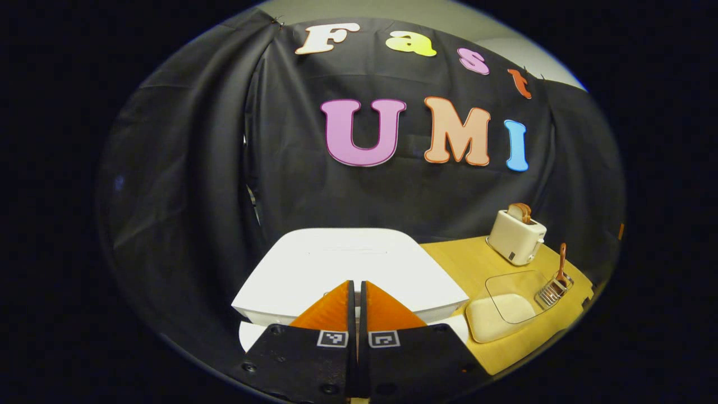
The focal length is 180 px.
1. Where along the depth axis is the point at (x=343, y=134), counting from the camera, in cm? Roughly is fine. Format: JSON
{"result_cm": 60}
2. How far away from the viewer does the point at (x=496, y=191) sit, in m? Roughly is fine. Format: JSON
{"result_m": 0.64}
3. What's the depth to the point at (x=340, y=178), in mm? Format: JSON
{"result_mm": 654}
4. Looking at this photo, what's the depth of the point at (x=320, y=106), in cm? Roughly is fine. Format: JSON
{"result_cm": 57}
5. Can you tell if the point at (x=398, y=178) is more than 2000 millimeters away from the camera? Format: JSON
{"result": false}
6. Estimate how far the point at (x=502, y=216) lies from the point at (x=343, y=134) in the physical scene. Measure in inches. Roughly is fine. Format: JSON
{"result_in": 27}
